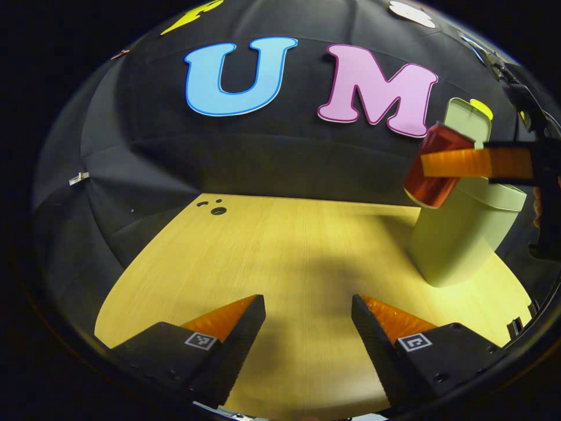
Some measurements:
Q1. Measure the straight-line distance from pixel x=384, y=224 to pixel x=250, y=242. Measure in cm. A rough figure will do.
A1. 40 cm

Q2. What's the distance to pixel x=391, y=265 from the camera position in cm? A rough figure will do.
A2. 36 cm

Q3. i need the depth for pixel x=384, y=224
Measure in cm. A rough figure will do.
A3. 51 cm

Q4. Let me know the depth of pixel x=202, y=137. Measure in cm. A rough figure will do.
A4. 51 cm

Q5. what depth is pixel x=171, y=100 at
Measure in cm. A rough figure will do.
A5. 40 cm

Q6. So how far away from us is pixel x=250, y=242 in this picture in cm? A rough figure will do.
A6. 46 cm

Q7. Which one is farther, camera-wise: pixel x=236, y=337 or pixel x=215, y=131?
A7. Pixel x=215, y=131

